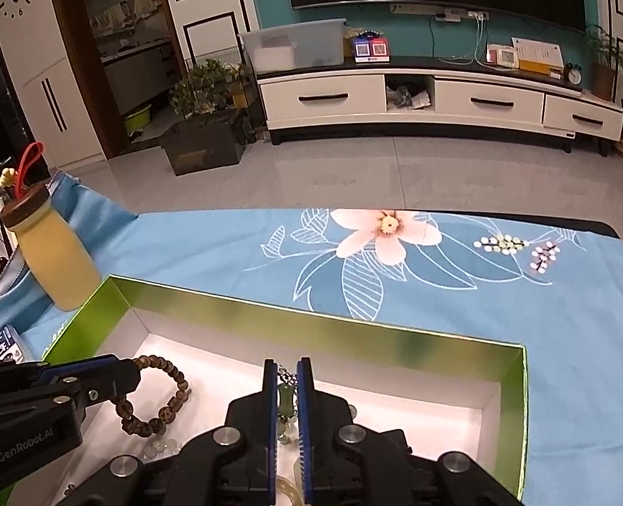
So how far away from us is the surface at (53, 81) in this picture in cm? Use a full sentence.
The estimated depth of the surface at (53, 81) from the camera is 176.3 centimetres.

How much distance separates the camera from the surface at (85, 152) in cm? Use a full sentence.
The photo places the surface at (85, 152) at a depth of 220.5 centimetres.

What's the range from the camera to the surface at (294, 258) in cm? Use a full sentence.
The photo places the surface at (294, 258) at a depth of 32.3 centimetres.

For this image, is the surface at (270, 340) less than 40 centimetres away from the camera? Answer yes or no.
Yes

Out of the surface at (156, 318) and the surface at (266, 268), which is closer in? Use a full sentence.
Depth-wise, of the surface at (156, 318) and the surface at (266, 268), the nearer is the surface at (156, 318).

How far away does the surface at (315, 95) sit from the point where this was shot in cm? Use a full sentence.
From where the picture was taken, the surface at (315, 95) is about 150.3 centimetres away.

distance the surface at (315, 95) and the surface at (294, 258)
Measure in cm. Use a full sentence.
The 3D distance between the surface at (315, 95) and the surface at (294, 258) comes to 140.9 centimetres.

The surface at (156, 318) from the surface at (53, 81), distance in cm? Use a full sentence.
Measured point to point, the surface at (156, 318) and the surface at (53, 81) are 276.0 centimetres apart.

